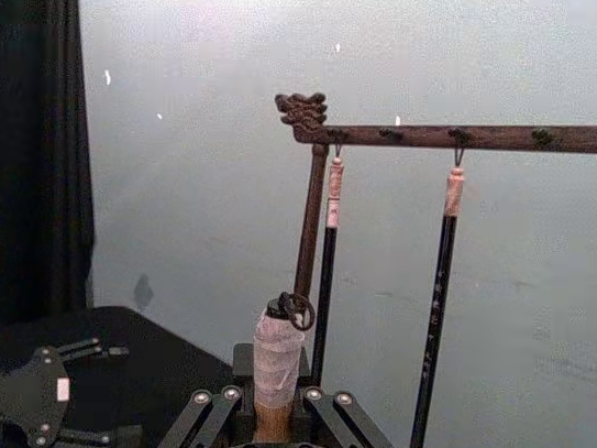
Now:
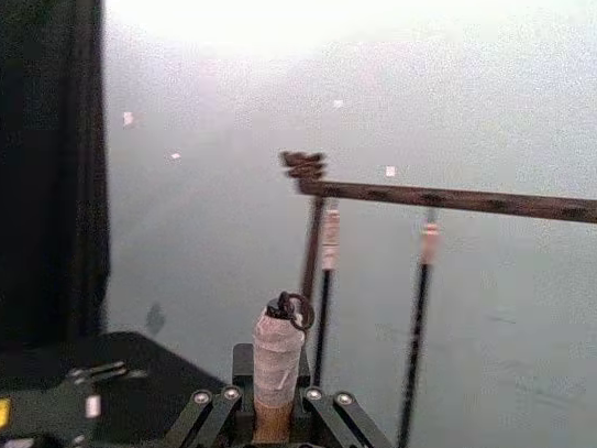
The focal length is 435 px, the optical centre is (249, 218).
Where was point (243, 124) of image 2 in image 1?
[233, 75]
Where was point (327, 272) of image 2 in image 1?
[331, 230]
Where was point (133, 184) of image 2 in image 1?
[116, 148]
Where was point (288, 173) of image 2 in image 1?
[283, 119]
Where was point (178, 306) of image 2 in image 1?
[167, 277]
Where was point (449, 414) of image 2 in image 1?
[464, 388]
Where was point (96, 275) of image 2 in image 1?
[80, 246]
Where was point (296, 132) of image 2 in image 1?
[292, 81]
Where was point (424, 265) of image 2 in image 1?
[450, 217]
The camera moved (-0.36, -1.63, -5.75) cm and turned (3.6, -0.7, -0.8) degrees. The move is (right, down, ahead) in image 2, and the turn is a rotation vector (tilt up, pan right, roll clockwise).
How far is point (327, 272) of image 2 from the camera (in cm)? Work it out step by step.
In image 1: (331, 230)
Lens distortion: small
Corrected for the turn = (331, 230) rotated by (-3.6, 0.7, 0.8) degrees = (336, 259)
Disparity in y = 259 − 272 = -13 px
Pixels from centre = 259 − 218 = 41 px
Depth = (focal length × move down − pixels from centre × move ahead) ÷ disparity = (435 × (-1.63) − 41 × (-5.75)) ÷ (-13) = (-709.05 − (-235.75)) ÷ (-13) = -473.3 ÷ (-13) = 36.4 cm
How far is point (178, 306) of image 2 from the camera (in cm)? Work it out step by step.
In image 1: (167, 277)
Lens distortion: small
Corrected for the turn = (167, 277) rotated by (-3.6, 0.7, 0.8) degrees = (171, 304)
Disparity in x = 171 − 178 = -7 px, too small to triangulate
Depth ≈ 81.3 cm
